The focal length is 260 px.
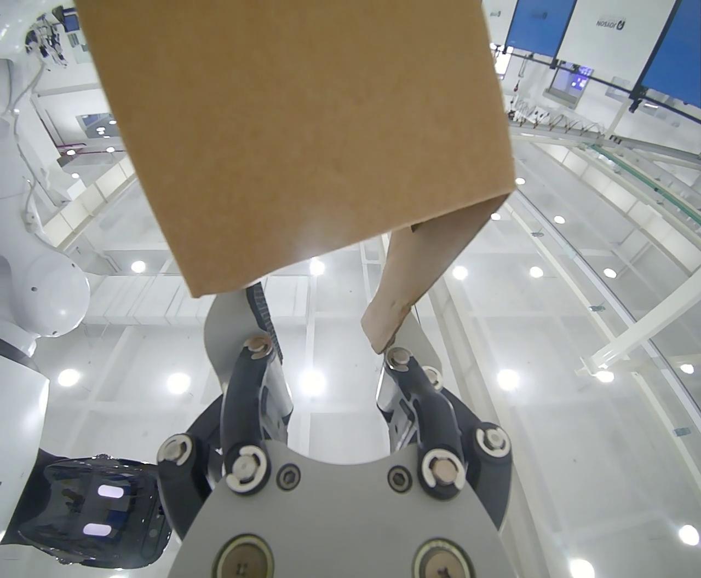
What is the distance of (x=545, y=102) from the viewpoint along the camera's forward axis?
480.5 cm

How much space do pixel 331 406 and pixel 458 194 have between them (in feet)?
13.70

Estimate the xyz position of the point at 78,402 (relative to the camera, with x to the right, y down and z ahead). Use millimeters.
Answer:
(-4279, 1720, 3953)

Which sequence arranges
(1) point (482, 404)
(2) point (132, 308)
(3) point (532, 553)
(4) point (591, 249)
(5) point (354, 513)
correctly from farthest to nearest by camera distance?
(2) point (132, 308)
(4) point (591, 249)
(1) point (482, 404)
(3) point (532, 553)
(5) point (354, 513)

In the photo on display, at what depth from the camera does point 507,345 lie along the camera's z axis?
11.842 ft

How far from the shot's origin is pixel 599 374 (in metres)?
2.84

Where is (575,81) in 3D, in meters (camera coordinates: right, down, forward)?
(4.145, -3.806, 4.163)

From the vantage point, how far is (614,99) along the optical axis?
3.68m

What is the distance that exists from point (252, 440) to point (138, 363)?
226.72 inches

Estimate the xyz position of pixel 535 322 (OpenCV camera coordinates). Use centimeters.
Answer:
(280.2, 37.4, 369.4)

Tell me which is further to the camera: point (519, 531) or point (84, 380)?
point (84, 380)

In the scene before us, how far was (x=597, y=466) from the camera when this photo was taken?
8.380ft

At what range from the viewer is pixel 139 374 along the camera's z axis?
434.0cm

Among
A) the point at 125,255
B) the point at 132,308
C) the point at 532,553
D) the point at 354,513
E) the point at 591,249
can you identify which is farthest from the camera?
the point at 125,255

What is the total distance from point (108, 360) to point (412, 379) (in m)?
6.10

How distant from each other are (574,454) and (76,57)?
1059.3cm

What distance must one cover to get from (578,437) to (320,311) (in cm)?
401.1

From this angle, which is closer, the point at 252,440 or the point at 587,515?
the point at 252,440

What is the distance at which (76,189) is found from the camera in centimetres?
534.0

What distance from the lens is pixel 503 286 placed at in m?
4.17

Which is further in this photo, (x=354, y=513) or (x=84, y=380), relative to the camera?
(x=84, y=380)

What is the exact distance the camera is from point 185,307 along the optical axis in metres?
5.17

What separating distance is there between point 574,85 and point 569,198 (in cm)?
199.3
